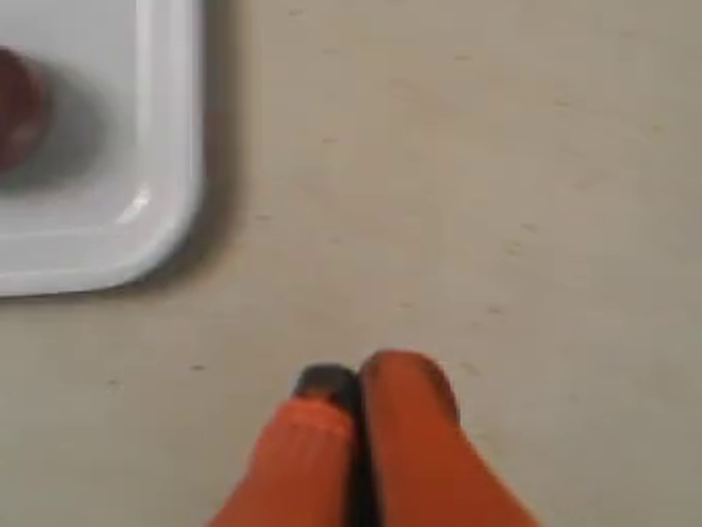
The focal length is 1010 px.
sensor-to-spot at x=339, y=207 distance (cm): 29
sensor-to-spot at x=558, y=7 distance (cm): 28
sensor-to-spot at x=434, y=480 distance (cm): 9
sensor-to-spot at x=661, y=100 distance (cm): 29
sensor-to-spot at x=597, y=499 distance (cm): 30
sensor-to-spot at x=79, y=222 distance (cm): 30
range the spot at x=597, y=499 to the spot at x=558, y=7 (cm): 14
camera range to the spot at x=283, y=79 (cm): 29
